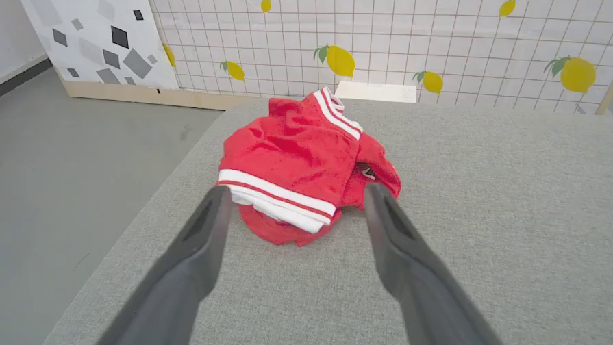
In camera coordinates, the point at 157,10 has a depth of 38.6 inches.
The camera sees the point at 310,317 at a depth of 9.8 inches.
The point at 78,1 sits 40.0 inches from the camera.
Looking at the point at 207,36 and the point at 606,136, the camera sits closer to the point at 606,136.
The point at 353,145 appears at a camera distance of 11.9 inches.
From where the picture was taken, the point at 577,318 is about 9.2 inches away.
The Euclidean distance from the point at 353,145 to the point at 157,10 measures 37.9 inches.
